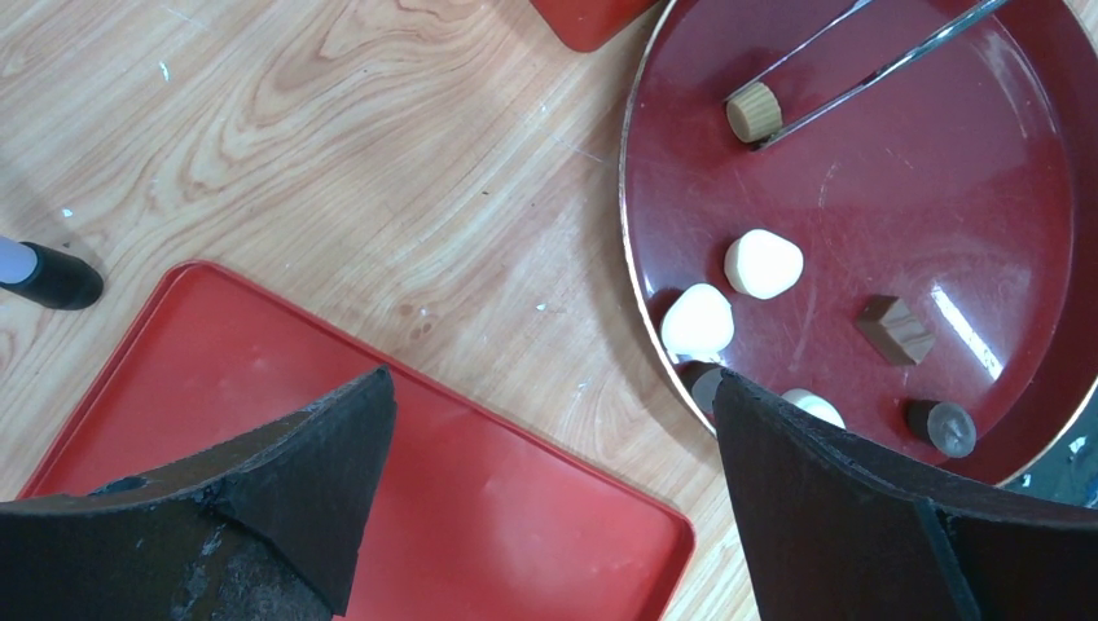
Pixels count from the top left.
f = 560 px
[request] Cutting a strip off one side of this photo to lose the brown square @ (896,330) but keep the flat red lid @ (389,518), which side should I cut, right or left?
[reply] Right
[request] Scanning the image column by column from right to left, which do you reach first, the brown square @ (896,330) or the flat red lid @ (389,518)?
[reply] The brown square
